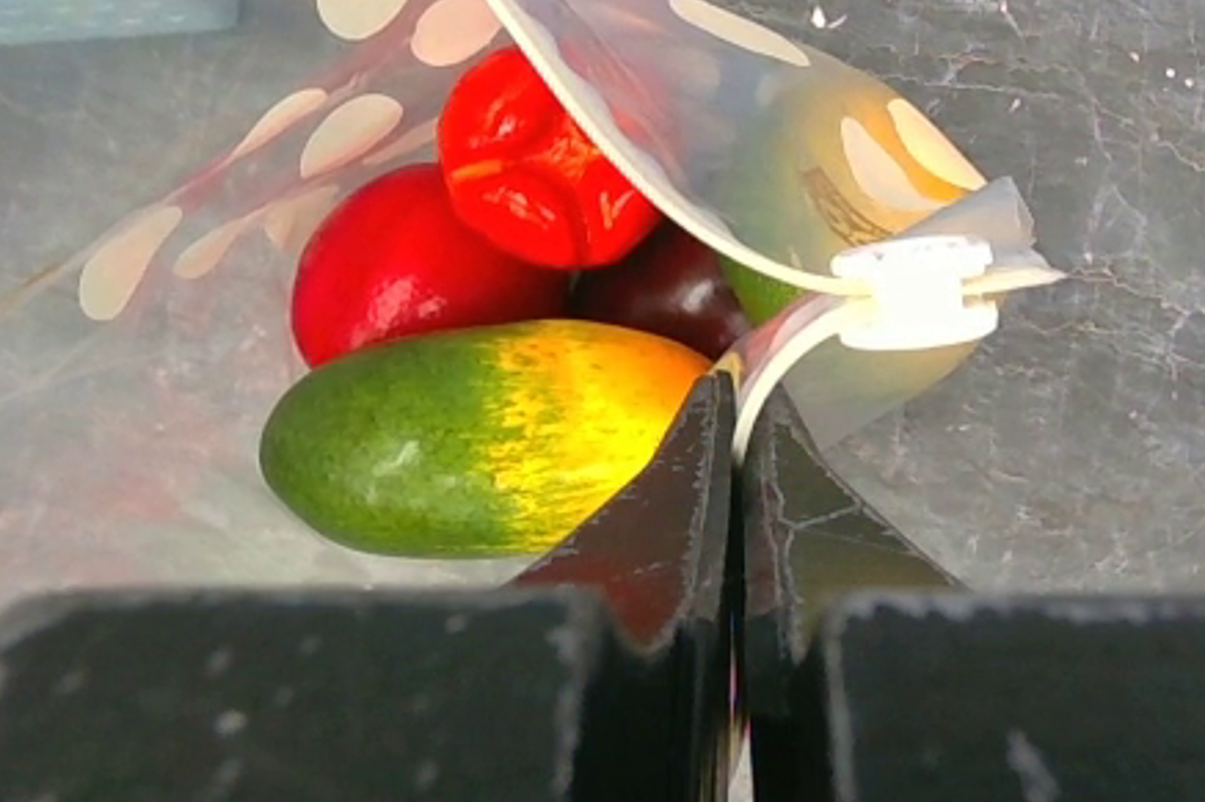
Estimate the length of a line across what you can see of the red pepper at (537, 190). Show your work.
Physical size ≈ 5.8 cm
Endpoints: (453, 91), (600, 263)
Apparent size = sqrt((600 - 453)^2 + (263 - 91)^2) = 226 px
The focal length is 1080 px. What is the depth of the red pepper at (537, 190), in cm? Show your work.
Distance = focal length * physical size / apparent size = 1080 * 5.8 / 226 = 27.7 cm
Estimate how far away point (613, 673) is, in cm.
4.2
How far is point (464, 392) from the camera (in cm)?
24.4
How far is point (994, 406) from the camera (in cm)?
36.2
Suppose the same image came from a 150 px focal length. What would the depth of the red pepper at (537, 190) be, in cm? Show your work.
Distance = focal length * physical size / apparent size = 150 * 5.8 / 226 = 3.8 cm
